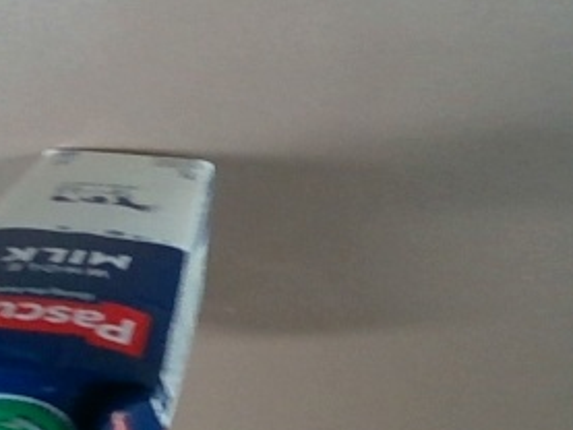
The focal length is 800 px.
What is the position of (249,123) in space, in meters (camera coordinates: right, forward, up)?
(-0.016, 0.343, 0.039)

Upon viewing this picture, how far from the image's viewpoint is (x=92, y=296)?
20.4 cm

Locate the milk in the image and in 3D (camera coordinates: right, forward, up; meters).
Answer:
[56,393], at (-0.051, 0.174, -0.040)

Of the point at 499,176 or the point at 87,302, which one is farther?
the point at 499,176

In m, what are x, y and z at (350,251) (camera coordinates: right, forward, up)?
(0.028, 0.366, -0.016)

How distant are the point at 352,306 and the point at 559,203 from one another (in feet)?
0.327

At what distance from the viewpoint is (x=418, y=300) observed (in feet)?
1.232

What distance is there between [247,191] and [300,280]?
4.9cm

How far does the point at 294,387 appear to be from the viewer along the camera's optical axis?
1.274 ft

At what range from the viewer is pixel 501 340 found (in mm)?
385

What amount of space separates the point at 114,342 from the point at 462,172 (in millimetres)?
210

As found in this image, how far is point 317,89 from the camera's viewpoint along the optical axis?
0.340m

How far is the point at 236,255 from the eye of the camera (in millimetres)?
363

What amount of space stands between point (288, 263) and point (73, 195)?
12.1cm

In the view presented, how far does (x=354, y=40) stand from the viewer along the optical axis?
1.095 feet

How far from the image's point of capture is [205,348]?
37.9cm

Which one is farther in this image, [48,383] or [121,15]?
[121,15]

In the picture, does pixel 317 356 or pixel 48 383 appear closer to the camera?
pixel 48 383
